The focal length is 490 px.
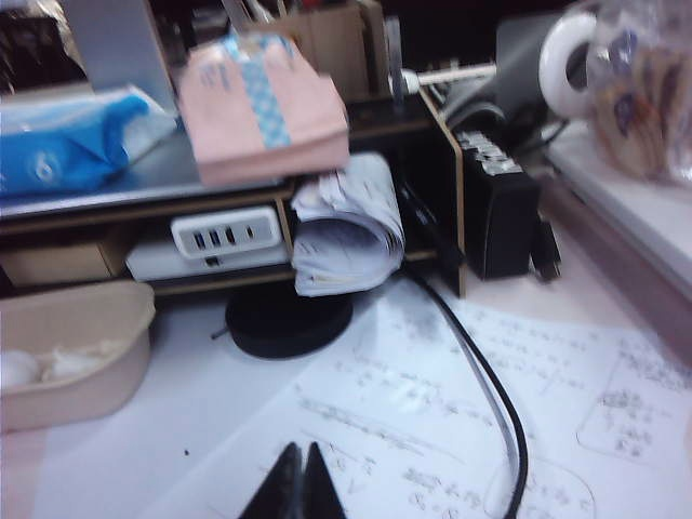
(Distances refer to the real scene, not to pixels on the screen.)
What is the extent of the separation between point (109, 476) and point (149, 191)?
18.2 centimetres

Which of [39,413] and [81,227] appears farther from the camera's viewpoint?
[81,227]

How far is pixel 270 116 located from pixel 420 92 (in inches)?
7.73

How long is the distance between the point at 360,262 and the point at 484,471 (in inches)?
6.01

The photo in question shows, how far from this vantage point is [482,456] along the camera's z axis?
266mm

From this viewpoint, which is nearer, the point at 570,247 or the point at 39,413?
the point at 39,413

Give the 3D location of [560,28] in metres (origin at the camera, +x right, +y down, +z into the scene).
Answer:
(0.181, -0.199, 0.428)

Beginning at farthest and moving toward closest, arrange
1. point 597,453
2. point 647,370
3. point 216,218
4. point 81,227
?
point 81,227, point 216,218, point 647,370, point 597,453

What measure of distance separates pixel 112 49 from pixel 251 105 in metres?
0.216

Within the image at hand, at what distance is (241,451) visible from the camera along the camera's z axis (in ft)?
0.953

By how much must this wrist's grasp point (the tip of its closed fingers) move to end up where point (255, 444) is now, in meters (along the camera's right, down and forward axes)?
(-0.048, 0.074, 0.197)

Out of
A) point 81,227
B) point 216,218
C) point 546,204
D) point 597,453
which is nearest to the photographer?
point 597,453

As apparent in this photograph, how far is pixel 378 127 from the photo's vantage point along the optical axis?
1.310 ft

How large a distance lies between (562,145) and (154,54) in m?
0.394

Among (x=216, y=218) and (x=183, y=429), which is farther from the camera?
(x=216, y=218)

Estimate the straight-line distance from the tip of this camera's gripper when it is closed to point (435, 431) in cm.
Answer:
20.7

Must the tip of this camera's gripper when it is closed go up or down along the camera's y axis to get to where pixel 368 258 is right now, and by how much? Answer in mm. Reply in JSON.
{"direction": "up", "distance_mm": 36}

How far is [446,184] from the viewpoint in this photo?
0.366m

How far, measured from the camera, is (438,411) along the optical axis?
297mm

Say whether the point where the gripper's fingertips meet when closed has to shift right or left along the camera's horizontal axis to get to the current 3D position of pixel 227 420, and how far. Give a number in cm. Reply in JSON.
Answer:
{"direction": "left", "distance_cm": 7.0}

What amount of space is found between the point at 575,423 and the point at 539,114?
1.160ft

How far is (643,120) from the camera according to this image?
356mm

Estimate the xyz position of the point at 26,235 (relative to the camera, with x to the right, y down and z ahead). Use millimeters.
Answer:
(-264, -18, 400)

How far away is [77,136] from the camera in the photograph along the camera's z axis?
1.134ft

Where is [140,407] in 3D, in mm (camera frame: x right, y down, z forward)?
(-143, 101, 334)

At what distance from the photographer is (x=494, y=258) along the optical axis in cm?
38.7

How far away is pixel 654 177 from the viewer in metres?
0.374
